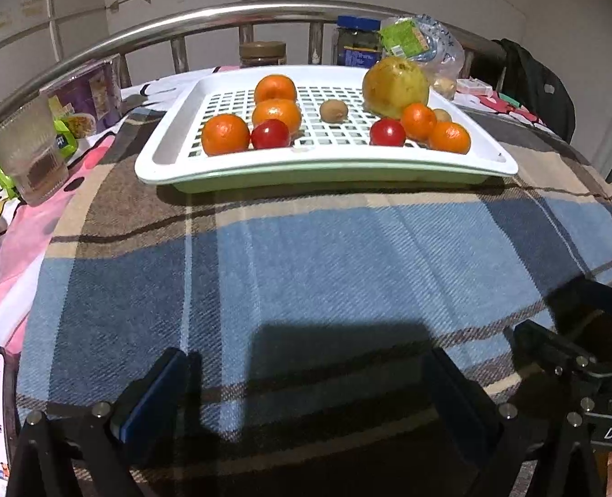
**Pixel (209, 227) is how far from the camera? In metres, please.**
About 0.172 metres.

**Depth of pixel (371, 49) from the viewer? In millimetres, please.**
About 317 millimetres.

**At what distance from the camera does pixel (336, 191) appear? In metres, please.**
About 0.199 metres.

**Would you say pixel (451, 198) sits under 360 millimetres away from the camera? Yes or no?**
Yes.

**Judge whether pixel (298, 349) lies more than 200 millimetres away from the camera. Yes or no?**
No.

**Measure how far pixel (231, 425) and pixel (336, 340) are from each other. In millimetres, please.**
About 63 millimetres.

